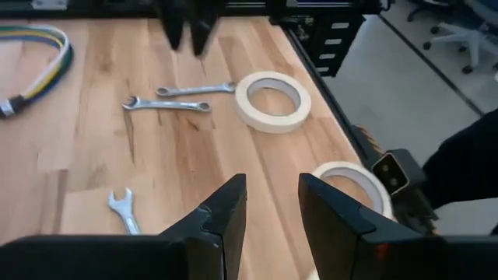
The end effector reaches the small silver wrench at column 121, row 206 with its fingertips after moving 14.7 cm left, 9.9 cm down and 12.9 cm forward.
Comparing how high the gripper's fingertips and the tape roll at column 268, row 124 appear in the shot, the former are lower.
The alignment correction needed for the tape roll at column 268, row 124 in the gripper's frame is 1.3 cm right and 3.8 cm down.
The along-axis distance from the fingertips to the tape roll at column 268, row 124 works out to 23.3 cm.
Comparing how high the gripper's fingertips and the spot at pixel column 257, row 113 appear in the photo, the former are lower.
